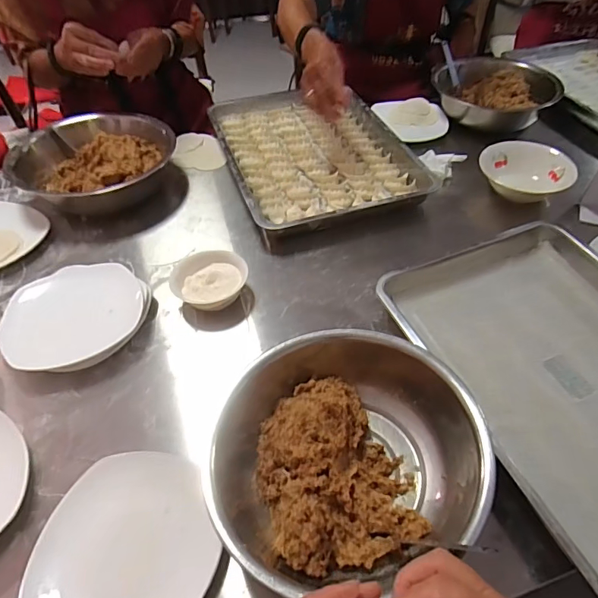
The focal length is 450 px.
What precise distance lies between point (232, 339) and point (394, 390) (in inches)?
9.42

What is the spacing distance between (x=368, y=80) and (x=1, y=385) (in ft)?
3.362

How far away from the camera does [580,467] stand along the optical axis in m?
0.481

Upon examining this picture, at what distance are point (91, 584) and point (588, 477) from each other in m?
0.519

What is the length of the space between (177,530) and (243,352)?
23.4 centimetres

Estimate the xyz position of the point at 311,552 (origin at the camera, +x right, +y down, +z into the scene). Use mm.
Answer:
(13, 232, 410)

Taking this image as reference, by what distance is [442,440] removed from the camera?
48.5 centimetres

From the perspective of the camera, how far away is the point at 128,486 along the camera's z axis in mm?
498

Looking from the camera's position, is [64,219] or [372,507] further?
[64,219]

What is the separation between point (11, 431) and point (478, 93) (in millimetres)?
1070

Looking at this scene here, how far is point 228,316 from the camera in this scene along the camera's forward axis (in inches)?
26.63

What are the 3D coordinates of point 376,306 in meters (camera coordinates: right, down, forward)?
(0.118, 0.011, 0.670)

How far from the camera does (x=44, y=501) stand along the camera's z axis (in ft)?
1.674

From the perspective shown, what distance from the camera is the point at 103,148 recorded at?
83.5 cm

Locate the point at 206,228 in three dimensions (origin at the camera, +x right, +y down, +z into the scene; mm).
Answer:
(-159, -123, 816)

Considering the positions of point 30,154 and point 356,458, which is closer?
point 356,458

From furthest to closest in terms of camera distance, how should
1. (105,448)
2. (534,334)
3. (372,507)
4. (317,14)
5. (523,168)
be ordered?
(317,14) → (523,168) → (534,334) → (105,448) → (372,507)

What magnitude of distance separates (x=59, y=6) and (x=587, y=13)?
1403 mm

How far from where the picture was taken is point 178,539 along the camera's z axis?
0.464m

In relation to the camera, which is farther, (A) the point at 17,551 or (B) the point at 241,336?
(B) the point at 241,336

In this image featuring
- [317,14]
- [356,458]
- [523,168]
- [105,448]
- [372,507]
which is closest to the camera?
[372,507]

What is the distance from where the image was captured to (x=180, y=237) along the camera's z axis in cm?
80.1

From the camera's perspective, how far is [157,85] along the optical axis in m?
1.111
